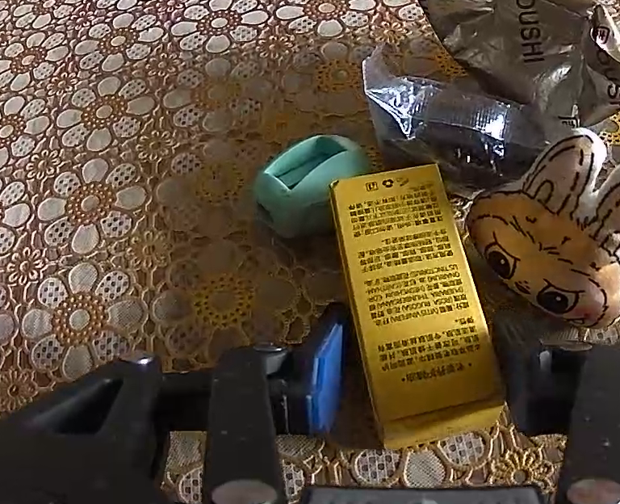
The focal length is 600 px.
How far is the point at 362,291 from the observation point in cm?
13.9

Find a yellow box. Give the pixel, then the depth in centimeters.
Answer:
(416, 282), 13.7 centimeters

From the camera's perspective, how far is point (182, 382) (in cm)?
9.7

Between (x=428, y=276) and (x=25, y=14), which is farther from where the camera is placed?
(x=25, y=14)

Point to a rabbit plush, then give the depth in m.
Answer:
(558, 249), 0.144 m

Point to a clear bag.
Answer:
(453, 120)

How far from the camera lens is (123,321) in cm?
18.7

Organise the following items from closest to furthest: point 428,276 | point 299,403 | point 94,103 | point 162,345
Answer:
point 299,403 → point 428,276 → point 162,345 → point 94,103

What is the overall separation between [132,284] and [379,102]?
0.10m

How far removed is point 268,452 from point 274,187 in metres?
0.12

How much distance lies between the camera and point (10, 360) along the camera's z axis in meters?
0.18

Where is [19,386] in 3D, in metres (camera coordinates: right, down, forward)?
(-0.095, 0.045, 0.178)

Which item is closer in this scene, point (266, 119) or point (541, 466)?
point (541, 466)

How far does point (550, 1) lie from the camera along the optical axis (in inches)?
6.13

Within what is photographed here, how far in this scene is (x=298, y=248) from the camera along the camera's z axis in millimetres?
194

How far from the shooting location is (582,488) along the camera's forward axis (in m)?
0.06

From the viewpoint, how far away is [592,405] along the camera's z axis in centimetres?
7.8

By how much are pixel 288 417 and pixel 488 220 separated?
0.09 metres

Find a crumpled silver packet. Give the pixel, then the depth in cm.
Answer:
(525, 31), 16.4 cm

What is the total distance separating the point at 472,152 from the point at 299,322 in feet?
0.23

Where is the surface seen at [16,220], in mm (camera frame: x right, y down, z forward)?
(-113, -9, 212)

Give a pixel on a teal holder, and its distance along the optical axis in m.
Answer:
(307, 185), 0.178 m
